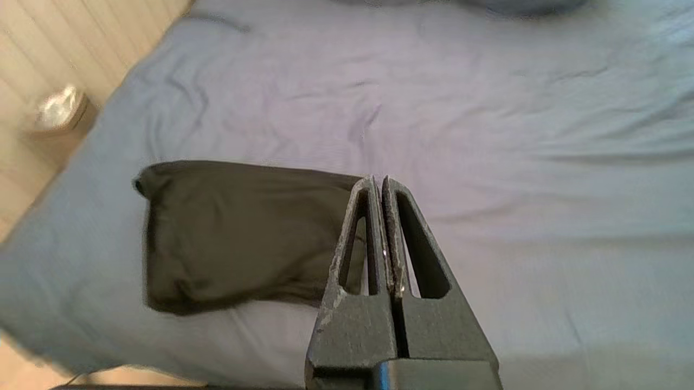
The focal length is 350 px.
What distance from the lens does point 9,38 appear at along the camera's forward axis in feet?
3.71

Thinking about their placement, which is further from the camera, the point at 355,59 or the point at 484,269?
the point at 355,59

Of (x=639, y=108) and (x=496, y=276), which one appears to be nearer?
(x=496, y=276)

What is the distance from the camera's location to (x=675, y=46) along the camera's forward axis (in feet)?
2.45

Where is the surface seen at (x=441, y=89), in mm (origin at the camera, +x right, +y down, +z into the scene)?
(196, -229, 739)

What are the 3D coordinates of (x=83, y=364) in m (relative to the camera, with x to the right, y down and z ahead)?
(-0.432, 0.272, 0.556)

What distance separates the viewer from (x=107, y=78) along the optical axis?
1.50 metres

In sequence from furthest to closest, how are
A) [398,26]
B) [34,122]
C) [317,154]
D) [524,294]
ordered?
1. [34,122]
2. [398,26]
3. [317,154]
4. [524,294]

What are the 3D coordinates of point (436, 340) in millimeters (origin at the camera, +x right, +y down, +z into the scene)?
(18, 30, 72)

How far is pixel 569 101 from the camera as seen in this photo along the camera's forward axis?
68.9 centimetres

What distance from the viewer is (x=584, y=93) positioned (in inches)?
27.45

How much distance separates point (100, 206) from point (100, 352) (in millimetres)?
243

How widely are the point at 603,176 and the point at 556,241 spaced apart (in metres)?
0.17

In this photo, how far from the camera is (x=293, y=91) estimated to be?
757 millimetres

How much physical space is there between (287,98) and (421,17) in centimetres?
43.7

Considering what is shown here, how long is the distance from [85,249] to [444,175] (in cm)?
61.5

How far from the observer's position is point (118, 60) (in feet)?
5.08

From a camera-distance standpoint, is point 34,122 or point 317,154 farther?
point 34,122

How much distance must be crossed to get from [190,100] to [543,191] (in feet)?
2.35

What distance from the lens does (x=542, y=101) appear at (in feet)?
2.29

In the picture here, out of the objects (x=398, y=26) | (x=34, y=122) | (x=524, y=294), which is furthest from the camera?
(x=34, y=122)

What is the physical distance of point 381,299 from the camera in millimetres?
79

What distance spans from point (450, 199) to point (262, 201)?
0.30 metres
